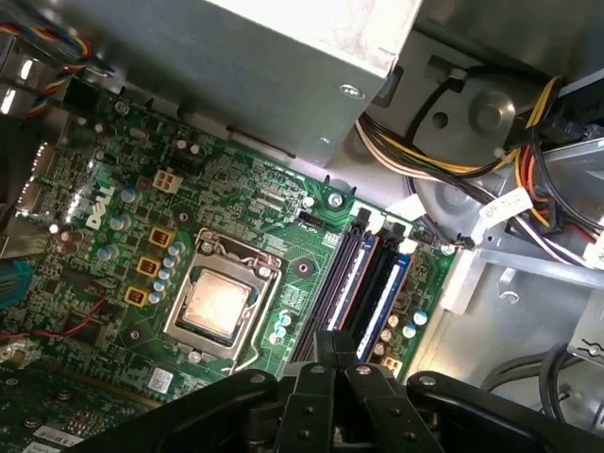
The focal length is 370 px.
> How wide should I open the fingers to get around the processor socket at column 229, row 285 (inches)?
2.0 in
> Give the depth of the green motherboard at column 135, row 191 relative to the camera. Report lengths in inches.
8.3 in
> From the green motherboard at column 135, row 191, how far is the processor socket at column 229, row 285 (inches)?
3.0 in
